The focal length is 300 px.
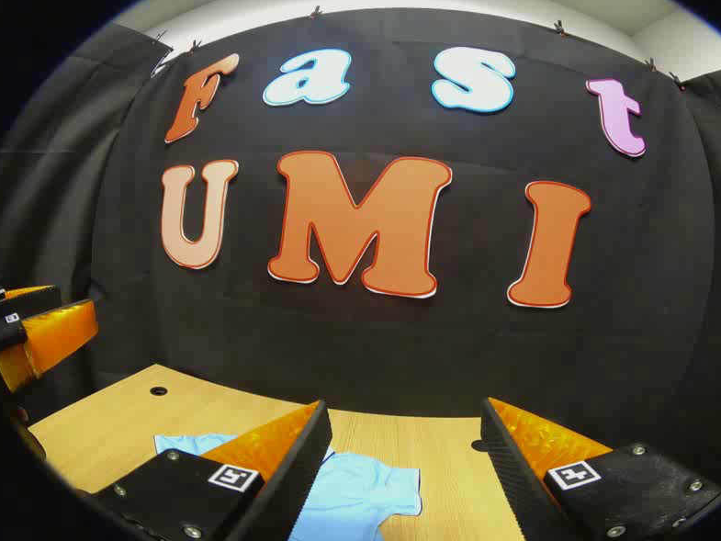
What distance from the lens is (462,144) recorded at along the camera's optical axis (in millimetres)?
530

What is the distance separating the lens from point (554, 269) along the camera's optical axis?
0.50 m

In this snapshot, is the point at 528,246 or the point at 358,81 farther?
the point at 358,81

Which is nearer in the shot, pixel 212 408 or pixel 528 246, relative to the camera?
pixel 528 246

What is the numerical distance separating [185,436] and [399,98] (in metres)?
0.92

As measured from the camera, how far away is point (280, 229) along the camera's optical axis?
23.66 inches

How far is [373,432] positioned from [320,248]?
0.46m

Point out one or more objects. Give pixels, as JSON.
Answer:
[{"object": "shirt", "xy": [354, 513]}, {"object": "table", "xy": [106, 426]}]

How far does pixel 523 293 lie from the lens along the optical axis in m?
0.52

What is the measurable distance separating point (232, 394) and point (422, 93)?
37.42 inches

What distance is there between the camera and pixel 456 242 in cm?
53.6

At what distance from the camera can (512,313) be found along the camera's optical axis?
0.53 m

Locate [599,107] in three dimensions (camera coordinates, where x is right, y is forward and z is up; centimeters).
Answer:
(58.5, 45.3, 49.4)

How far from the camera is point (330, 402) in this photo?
25.58 inches

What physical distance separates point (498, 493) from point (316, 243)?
63.8 centimetres

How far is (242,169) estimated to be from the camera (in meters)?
0.62

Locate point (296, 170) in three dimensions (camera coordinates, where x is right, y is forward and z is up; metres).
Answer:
(-0.141, 0.586, 0.239)
